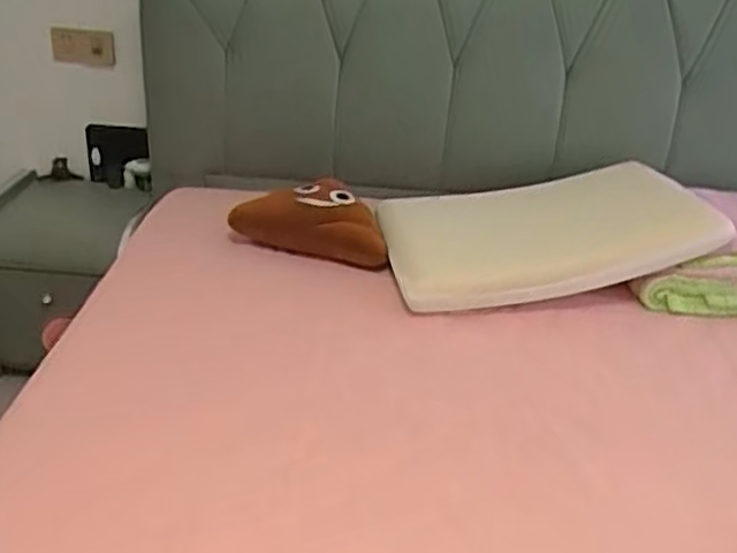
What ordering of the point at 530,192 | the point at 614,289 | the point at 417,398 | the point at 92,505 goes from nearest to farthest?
the point at 92,505, the point at 417,398, the point at 614,289, the point at 530,192

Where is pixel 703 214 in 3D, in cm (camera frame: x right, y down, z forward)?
(65.8, -12.1, 149.2)

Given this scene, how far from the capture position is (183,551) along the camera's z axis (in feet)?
3.087

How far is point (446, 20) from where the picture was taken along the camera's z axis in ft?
5.570

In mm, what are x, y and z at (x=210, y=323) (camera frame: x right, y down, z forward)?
(-278, 82, 1318)

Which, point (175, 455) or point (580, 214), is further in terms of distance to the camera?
point (580, 214)

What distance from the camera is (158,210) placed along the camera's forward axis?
70.82 inches

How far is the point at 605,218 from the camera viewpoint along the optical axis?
1.551 m

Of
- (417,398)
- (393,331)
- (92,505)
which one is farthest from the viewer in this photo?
(393,331)

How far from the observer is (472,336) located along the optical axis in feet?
4.616

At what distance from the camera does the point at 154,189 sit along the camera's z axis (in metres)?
2.109

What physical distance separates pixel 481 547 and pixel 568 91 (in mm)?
1178

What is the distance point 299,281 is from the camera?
1.537 meters

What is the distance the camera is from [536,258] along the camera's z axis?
1.512 meters

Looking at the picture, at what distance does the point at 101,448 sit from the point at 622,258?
1022 mm

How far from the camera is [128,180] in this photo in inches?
84.00

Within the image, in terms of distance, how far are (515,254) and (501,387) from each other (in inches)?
13.37

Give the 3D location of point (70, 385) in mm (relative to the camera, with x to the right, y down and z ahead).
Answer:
(-455, 166, 1147)

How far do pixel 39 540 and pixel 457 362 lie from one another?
70.4 centimetres

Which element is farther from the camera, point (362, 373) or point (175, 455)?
point (362, 373)

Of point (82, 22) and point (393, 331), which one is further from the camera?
point (82, 22)

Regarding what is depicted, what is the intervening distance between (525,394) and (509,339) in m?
0.159

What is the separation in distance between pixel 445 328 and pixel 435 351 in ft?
0.289
